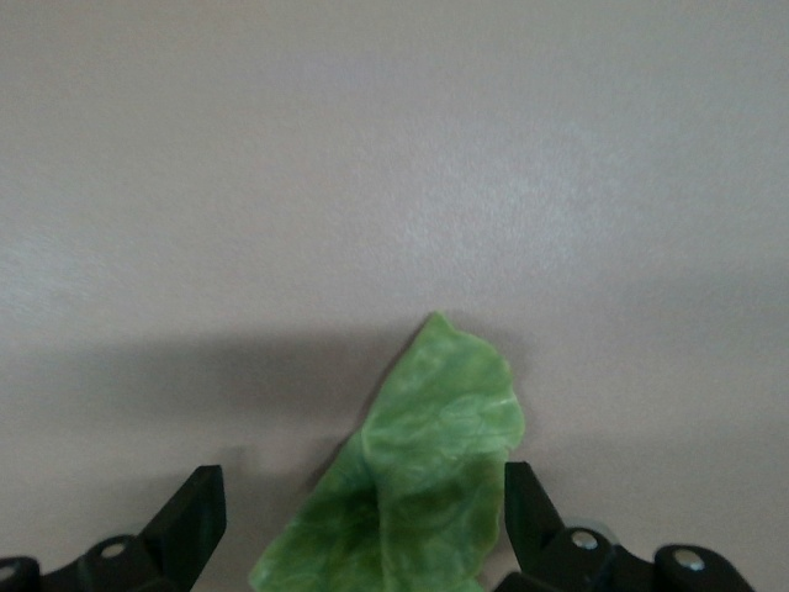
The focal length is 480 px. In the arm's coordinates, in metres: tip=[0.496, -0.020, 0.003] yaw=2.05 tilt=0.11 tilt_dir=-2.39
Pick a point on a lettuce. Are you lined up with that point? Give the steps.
Lettuce: pixel (412, 481)
Going straight down, the gripper lands at: (365, 471)
Gap right in the image ≈ 0.016 m
Gap up in the image ≈ 0.000 m
Image right, in the arm's axes = (cos(yaw), sin(yaw)) = (cos(2.05), sin(2.05)) = (-0.461, 0.887)
Image up, in the arm's axes = (-sin(yaw), cos(yaw)) = (-0.887, -0.461)
Move = gap right × image right + gap up × image up = 0.016 × (-0.461, 0.887) + 0.000 × (-0.887, -0.461) = (-0.007, 0.014) m
New position = tip + move = (0.496, -0.020) + (-0.007, 0.014) = (0.489, -0.006) m
Distance to move = √((-0.007)² + 0.014²) = 0.016 m
Lined up (within 0.02 m)? 0.016 < 0.02, so yes
